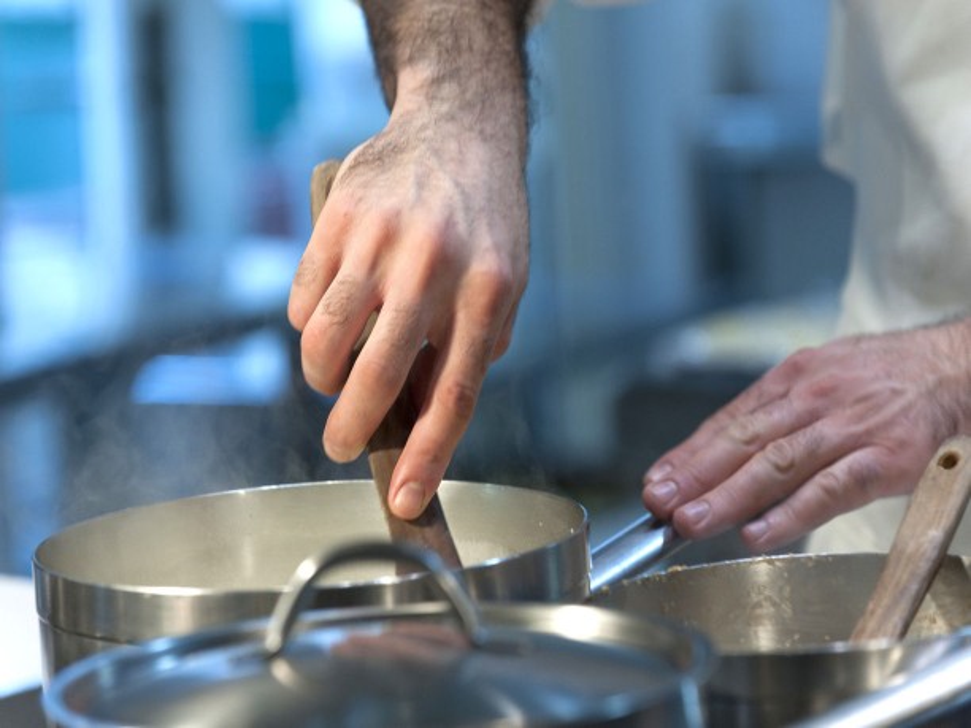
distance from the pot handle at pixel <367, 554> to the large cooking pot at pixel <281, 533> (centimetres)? 33 centimeters
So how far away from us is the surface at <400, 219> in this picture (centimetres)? 112 centimeters
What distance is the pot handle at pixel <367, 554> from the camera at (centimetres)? 78 centimeters
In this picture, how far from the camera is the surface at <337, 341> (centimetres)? 110 centimeters
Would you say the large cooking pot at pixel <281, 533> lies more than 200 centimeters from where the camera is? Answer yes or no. no
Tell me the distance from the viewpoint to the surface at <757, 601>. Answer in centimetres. 105 centimeters
